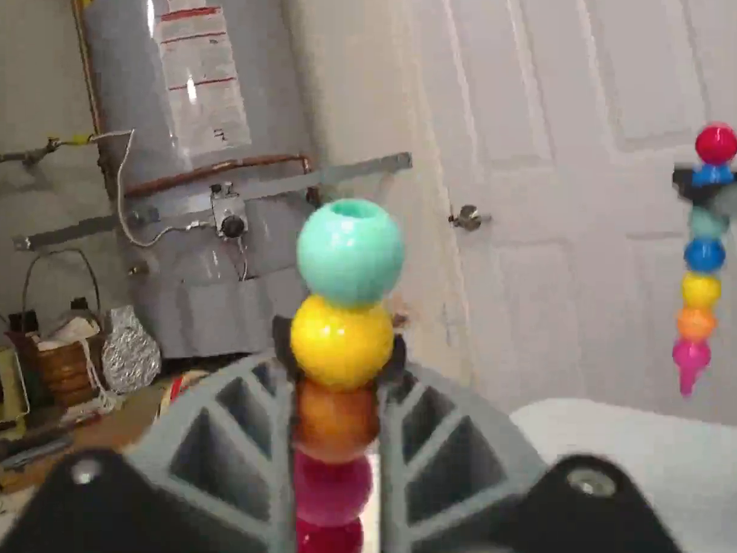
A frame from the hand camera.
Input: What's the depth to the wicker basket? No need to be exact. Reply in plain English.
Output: Depth: 136 cm.
